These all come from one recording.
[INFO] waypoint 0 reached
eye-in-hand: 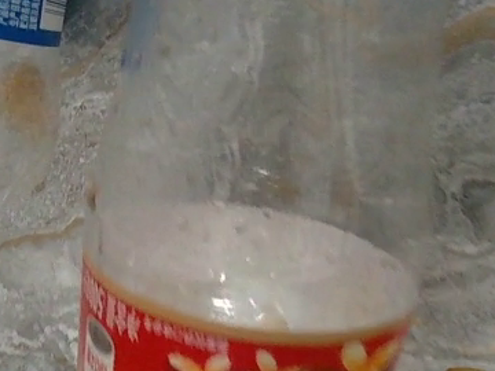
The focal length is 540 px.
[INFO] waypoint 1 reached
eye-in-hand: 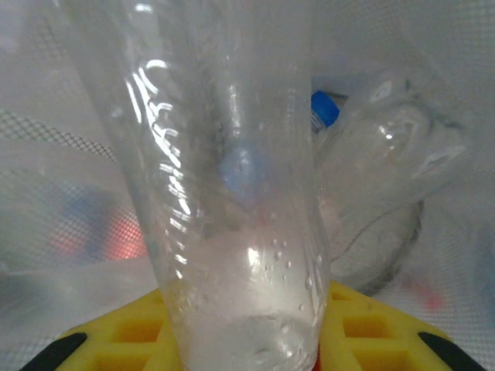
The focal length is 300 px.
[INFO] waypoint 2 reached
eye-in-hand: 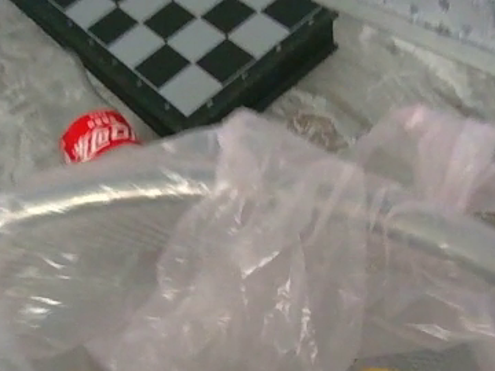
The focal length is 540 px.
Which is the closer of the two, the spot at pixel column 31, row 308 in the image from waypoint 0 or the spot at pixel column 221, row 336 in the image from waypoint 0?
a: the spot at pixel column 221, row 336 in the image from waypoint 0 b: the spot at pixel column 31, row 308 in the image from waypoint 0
a
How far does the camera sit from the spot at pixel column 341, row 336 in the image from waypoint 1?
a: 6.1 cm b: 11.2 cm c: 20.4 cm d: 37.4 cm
a
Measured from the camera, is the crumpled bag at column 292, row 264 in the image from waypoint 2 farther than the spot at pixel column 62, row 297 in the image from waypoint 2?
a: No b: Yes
a
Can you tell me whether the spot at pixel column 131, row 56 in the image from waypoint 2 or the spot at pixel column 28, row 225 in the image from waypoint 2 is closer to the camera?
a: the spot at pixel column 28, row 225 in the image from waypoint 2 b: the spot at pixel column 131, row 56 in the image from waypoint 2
a
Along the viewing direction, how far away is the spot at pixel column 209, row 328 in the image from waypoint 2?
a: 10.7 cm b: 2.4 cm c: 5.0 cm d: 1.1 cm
a
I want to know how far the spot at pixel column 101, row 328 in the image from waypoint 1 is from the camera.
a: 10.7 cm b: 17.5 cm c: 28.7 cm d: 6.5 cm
d
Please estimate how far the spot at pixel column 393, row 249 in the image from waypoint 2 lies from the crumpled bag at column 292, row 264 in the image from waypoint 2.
1.9 cm
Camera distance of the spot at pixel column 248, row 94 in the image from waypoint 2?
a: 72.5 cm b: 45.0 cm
b
